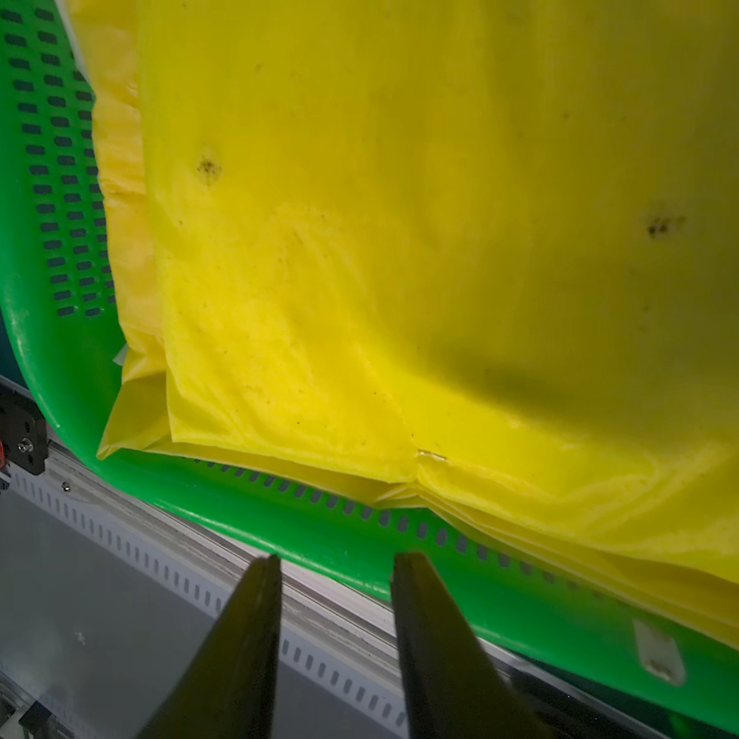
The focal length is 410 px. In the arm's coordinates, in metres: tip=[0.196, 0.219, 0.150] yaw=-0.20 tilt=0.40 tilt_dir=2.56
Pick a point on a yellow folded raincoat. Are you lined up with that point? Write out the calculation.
Yellow folded raincoat: pixel (442, 255)
Where the gripper would land: (406, 454)
Gap right in the image ≈ 0.009 m
Gap up in the image ≈ 0.068 m
Image right, in the arm's axes = (cos(yaw), sin(yaw)) = (cos(-0.20), sin(-0.20)) = (0.980, -0.199)
Image up, in the arm's axes = (-sin(yaw), cos(yaw)) = (0.199, 0.980)
Move = gap right × image right + gap up × image up = 0.009 × (0.980, -0.199) + 0.068 × (0.199, 0.980) = (0.022, 0.065) m
New position = tip + move = (0.196, 0.219) + (0.022, 0.065) = (0.218, 0.284) m
Distance to move = √(0.022² + 0.065²) = 0.069 m
Lined up (within 0.02 m)? 0.069 ≥ 0.02, so no
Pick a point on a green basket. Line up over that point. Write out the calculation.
Green basket: pixel (26, 332)
Where the gripper would land: (406, 454)
Gap right in the image ≈ -0.168 m
Gap up in the image ≈ 0.030 m
Image right, in the arm's axes = (cos(yaw), sin(yaw)) = (cos(-0.20), sin(-0.20)) = (0.980, -0.199)
Image up, in the arm's axes = (-sin(yaw), cos(yaw)) = (0.199, 0.980)
Move = gap right × image right + gap up × image up = -0.168 × (0.980, -0.199) + 0.030 × (0.199, 0.980) = (-0.159, 0.063) m
New position = tip + move = (0.196, 0.219) + (-0.159, 0.063) = (0.037, 0.282) m
Distance to move = √((-0.159)² + 0.063²) = 0.171 m
Lined up before the move (within 0.02 m)? 0.171 ≥ 0.02, so no
